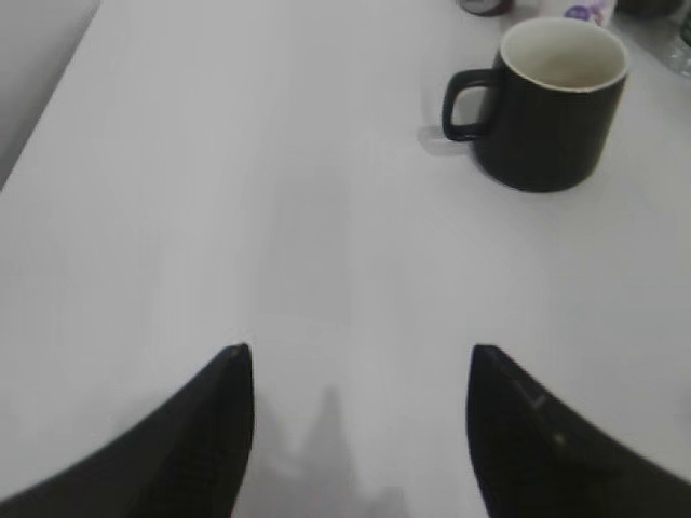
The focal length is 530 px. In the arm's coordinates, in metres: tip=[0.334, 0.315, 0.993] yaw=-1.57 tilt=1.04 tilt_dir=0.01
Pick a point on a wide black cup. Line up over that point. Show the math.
Wide black cup: at (551, 103)
Where the gripper would land: below the picture
Offset right in the picture: about 0.118 m
Offset up in the picture: about 0.222 m
Picture right, in the arm's axes = (cos(yaw), sin(yaw)) = (cos(-1.57), sin(-1.57)) = (0.001, -1.000)
Picture up, in the arm's axes = (-sin(yaw), cos(yaw)) = (1.000, 0.001)
Move = offset right * picture right + offset up * picture up = 0.118 * (0.001, -1.000) + 0.222 * (1.000, 0.001) = (0.222, -0.118) m
New position = tip + move = (0.334, 0.315) + (0.222, -0.118) = (0.556, 0.197) m
Distance to move = sqrt(0.222^2 + (-0.118)^2) = 0.251 m
Lined up before the move (within 0.02 m)? 0.251 >= 0.02, so no
